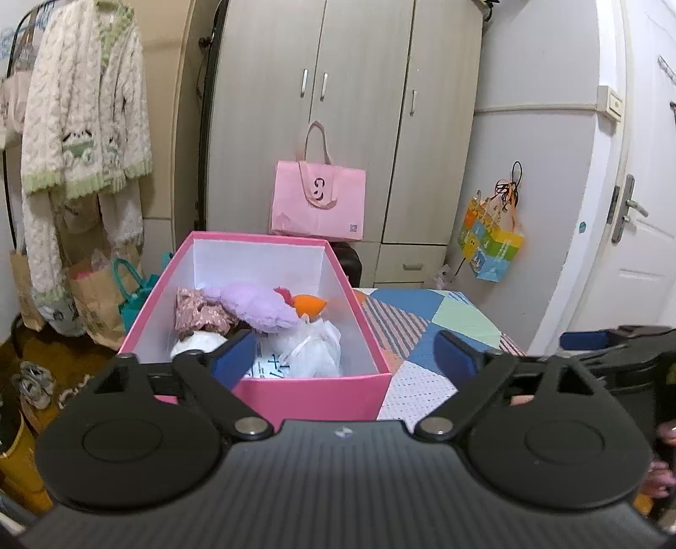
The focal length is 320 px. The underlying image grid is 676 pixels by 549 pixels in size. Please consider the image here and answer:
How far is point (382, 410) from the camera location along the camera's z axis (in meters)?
0.311

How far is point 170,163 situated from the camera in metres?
1.059

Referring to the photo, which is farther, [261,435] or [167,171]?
[167,171]

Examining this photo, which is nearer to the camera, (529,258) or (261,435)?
(261,435)

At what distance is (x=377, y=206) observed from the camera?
4.051 ft

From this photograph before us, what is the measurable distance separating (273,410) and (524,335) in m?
0.966

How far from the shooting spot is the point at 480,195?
1.072 meters

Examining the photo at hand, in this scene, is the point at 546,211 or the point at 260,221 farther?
the point at 260,221

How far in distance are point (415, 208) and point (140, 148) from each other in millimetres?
1100

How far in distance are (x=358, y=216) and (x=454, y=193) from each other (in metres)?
0.515

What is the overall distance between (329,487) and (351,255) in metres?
1.056

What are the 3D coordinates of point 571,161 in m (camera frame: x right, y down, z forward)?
(0.680, -0.296, 0.710)

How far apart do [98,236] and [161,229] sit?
0.303 m

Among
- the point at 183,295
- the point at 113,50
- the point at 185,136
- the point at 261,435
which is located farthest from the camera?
the point at 185,136

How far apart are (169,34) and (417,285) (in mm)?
1548

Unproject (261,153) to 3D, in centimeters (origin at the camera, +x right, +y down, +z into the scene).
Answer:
(-27.7, -38.1, 104.0)

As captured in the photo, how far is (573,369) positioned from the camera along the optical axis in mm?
69

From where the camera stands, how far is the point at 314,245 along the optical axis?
0.460 m

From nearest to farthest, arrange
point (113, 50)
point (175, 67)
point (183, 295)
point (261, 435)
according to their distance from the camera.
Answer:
point (261, 435)
point (183, 295)
point (113, 50)
point (175, 67)

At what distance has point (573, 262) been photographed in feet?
2.447

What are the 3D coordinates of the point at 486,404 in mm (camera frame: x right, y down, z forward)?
(35, 35, 65)

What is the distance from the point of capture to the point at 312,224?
1041mm

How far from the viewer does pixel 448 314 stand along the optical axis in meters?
0.531
